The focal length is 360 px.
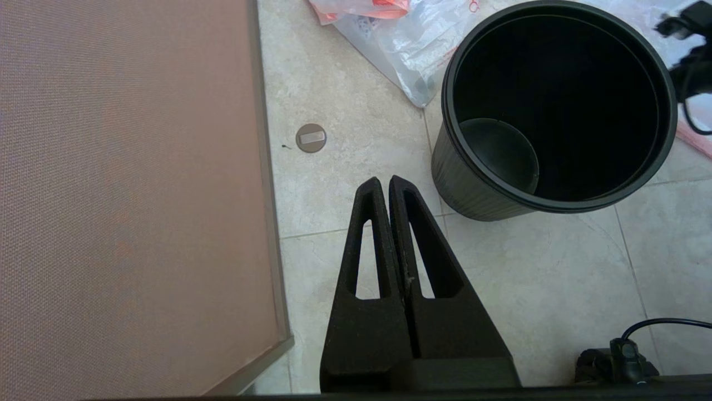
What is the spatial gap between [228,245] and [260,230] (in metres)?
0.12

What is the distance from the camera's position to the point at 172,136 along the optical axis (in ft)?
1.14

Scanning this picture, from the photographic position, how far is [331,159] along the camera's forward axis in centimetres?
69.7

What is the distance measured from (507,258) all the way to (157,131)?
1.860 feet

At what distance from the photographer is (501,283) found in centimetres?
62.8

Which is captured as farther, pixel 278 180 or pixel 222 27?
pixel 278 180

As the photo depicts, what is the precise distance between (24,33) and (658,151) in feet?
1.81

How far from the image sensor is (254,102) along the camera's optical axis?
64.0 centimetres

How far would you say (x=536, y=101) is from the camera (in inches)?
22.92

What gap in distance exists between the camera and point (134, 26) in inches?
12.36

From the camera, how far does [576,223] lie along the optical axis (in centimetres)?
64.2

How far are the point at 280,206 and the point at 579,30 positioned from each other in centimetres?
52.6

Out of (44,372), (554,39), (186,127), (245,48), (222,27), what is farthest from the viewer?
(245,48)

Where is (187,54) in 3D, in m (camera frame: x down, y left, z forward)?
(-0.169, 0.187, 0.402)

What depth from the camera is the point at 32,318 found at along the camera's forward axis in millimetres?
198

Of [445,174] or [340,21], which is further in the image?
[340,21]

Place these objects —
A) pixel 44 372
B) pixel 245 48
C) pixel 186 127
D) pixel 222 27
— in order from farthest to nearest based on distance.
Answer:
pixel 245 48, pixel 222 27, pixel 186 127, pixel 44 372

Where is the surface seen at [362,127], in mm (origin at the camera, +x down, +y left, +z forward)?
(-154, -14, 709)

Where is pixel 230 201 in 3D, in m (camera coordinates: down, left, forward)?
(-0.006, 0.159, 0.461)

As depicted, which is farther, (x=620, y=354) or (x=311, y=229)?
(x=311, y=229)

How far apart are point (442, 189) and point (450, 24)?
309 millimetres

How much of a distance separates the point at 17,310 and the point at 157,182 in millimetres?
145

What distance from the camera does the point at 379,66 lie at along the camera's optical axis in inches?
28.48
